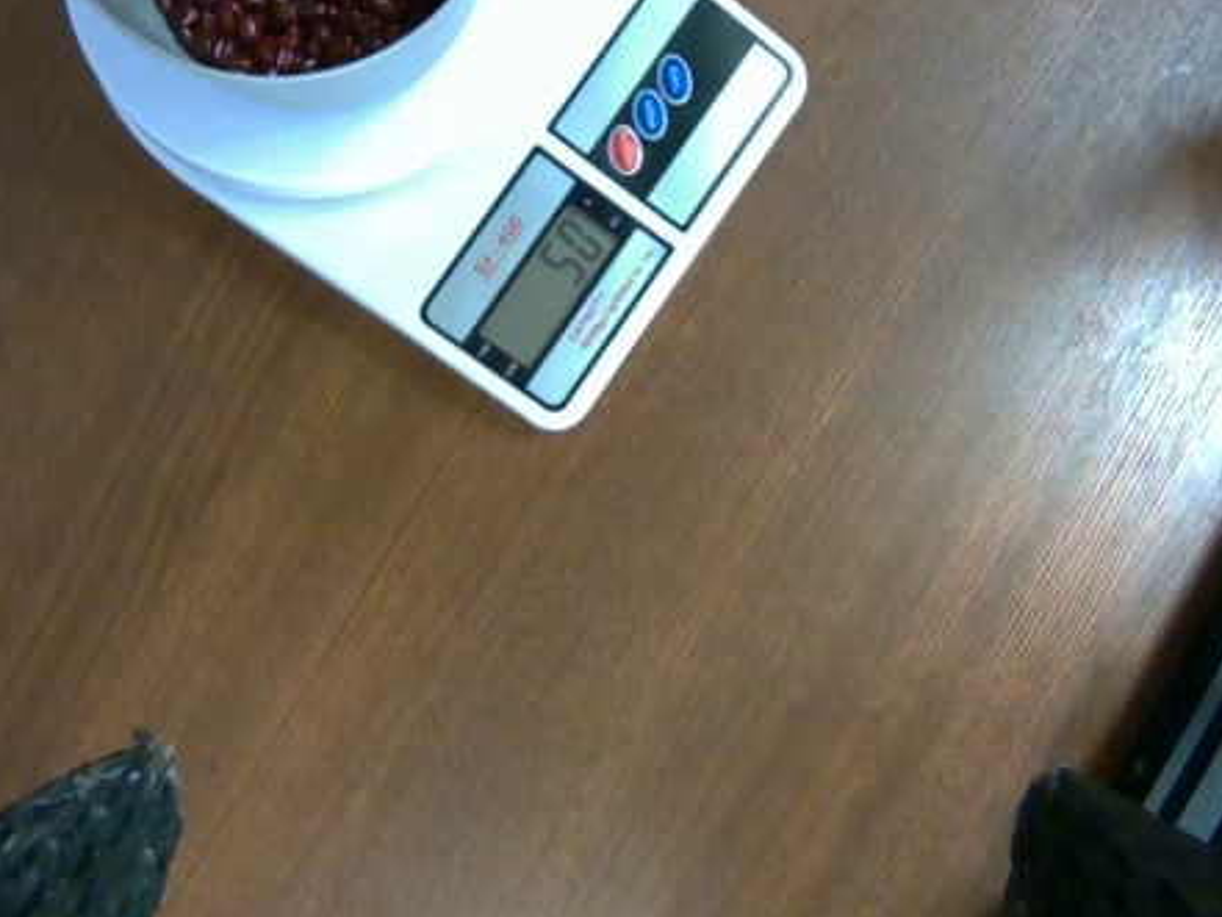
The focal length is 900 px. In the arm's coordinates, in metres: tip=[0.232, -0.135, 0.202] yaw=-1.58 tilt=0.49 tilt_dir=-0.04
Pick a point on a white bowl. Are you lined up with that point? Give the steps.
White bowl: pixel (367, 78)
Going straight down, the gripper lands at: (597, 615)
Offset right in the picture ≈ -0.062 m
Offset up in the picture ≈ 0.145 m
Picture right, in the arm's axes = (cos(yaw), sin(yaw)) = (cos(-1.58), sin(-1.58)) = (-0.009, -1.000)
Picture up, in the arm's axes = (-sin(yaw), cos(yaw)) = (1.000, -0.009)
Move = offset right × picture right + offset up × picture up = -0.062 × (-0.009, -1.000) + 0.145 × (1.000, -0.009) = (0.146, 0.061) m
New position = tip + move = (0.232, -0.135) + (0.146, 0.061) = (0.378, -0.074) m
Length of the move = √(0.146² + 0.061²) = 0.158 m
Lined up (within 0.02 m)? 0.158 ≥ 0.02, so no
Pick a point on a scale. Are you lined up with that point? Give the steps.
Scale: pixel (502, 203)
Going straight down, the gripper lands at: (597, 615)
Offset right in the picture ≈ -0.032 m
Offset up in the picture ≈ 0.133 m
Picture right, in the arm's axes = (cos(yaw), sin(yaw)) = (cos(-1.58), sin(-1.58)) = (-0.009, -1.000)
Picture up, in the arm's axes = (-sin(yaw), cos(yaw)) = (1.000, -0.009)
Move = offset right × picture right + offset up × picture up = -0.032 × (-0.009, -1.000) + 0.133 × (1.000, -0.009) = (0.133, 0.031) m
New position = tip + move = (0.232, -0.135) + (0.133, 0.031) = (0.365, -0.104) m
Length of the move = √(0.133² + 0.031²) = 0.137 m
Lined up (within 0.02 m)? 0.137 ≥ 0.02, so no
